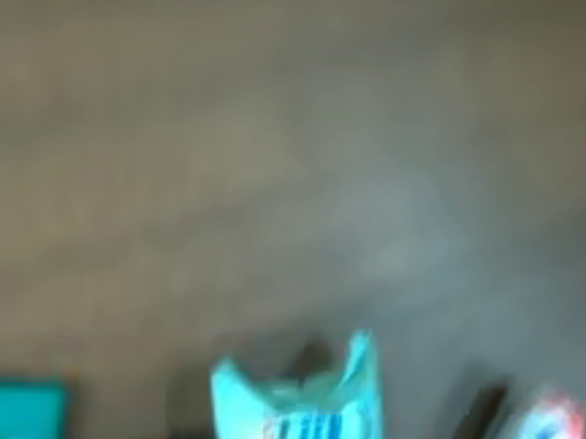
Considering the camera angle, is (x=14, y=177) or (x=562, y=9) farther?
(x=562, y=9)

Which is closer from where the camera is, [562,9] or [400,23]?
[400,23]

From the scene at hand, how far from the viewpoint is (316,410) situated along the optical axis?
0.353m

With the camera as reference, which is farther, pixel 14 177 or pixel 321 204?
pixel 321 204

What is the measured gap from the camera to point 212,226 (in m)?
0.375

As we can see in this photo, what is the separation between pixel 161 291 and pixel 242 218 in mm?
47

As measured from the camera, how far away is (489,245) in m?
0.430

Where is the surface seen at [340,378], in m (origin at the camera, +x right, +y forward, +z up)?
(0.019, 0.371, -0.064)

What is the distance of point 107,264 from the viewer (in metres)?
0.356

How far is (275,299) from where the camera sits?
38.3 centimetres

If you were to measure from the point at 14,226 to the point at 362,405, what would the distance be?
0.510 feet

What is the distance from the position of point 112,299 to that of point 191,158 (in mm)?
67

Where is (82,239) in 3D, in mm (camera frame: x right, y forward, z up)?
(-85, 353, -8)

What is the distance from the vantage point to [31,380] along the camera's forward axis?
13.39 inches

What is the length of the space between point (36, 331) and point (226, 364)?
3.02 inches

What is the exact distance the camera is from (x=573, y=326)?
44.6cm

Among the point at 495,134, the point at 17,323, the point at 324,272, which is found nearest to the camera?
the point at 17,323

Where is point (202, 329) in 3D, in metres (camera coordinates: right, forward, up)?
(-0.038, 0.369, -0.045)

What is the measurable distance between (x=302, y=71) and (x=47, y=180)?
0.409 ft

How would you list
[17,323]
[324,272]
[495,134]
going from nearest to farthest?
[17,323] < [324,272] < [495,134]

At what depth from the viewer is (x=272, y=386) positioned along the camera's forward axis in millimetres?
365

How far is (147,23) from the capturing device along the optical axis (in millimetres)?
370

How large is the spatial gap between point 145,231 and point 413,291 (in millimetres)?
128
